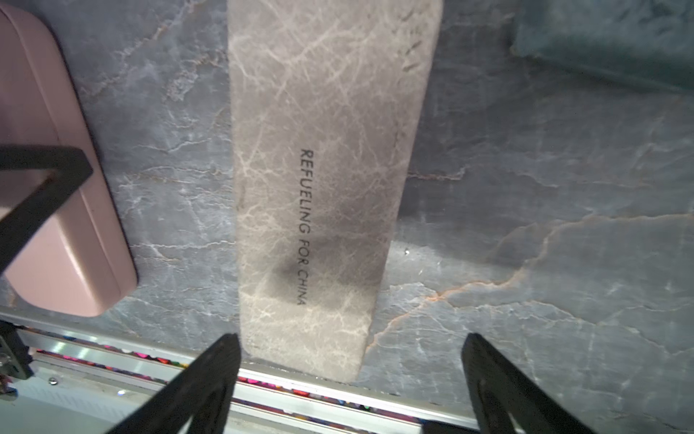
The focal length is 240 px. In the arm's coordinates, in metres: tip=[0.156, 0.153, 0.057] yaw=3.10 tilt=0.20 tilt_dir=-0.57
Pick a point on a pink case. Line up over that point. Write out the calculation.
Pink case: pixel (71, 272)
Where the gripper would land: (355, 316)
Offset right in the image ≈ -0.171 m
Offset up in the image ≈ -0.001 m
Image right, in the arm's axes = (cos(yaw), sin(yaw)) = (cos(3.10), sin(3.10)) = (-0.999, 0.042)
Image up, in the arm's axes = (-sin(yaw), cos(yaw)) = (-0.042, -0.999)
Move = offset right × image right + offset up × image up = -0.171 × (-0.999, 0.042) + (-0.001) × (-0.042, -0.999) = (0.171, -0.006) m
Goal = tip + move = (0.156, 0.153) + (0.171, -0.006) = (0.327, 0.147) m
Distance to move = √(0.171² + (-0.006)²) = 0.171 m
Lined up before moving (within 0.02 m)? 0.171 ≥ 0.02, so no
